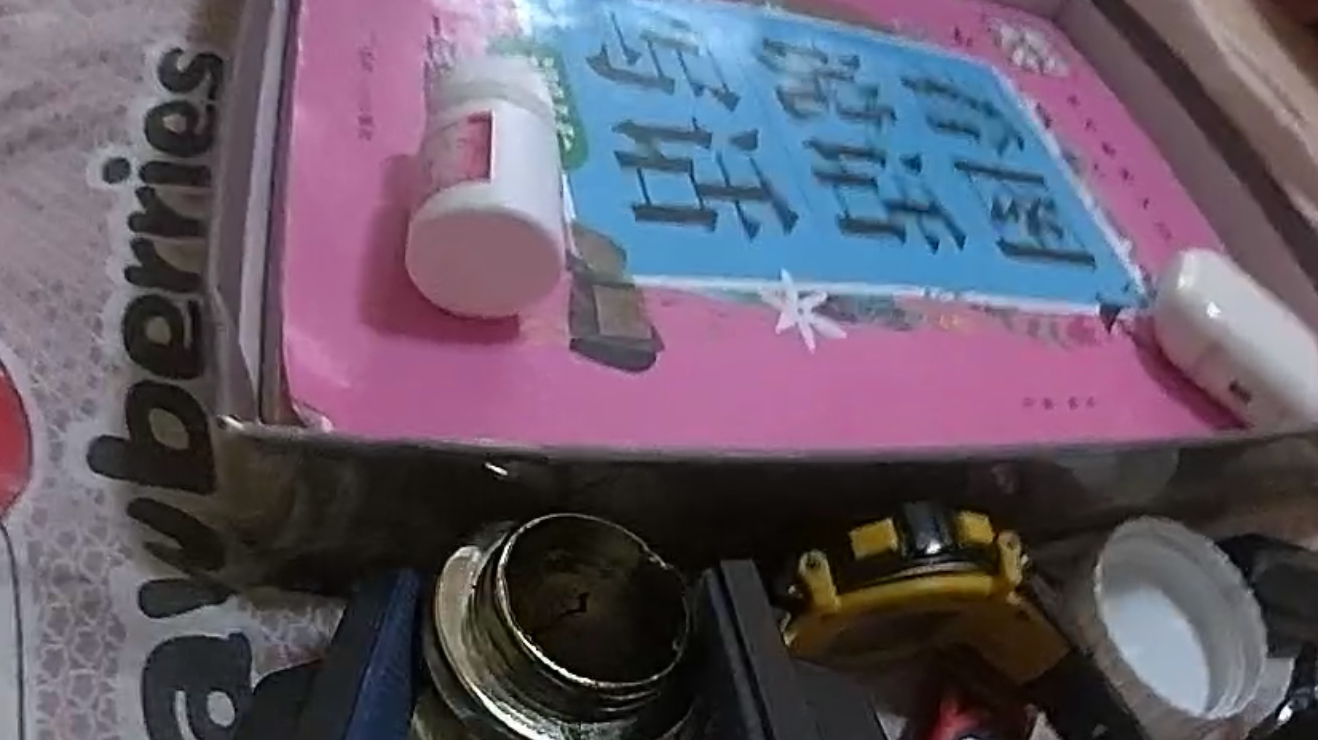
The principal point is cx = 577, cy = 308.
Report the vector from the camera to the white pill bottle as three numbers in inches, with axes x right, y down, z forward. (-0.5, -0.7, 6.2)
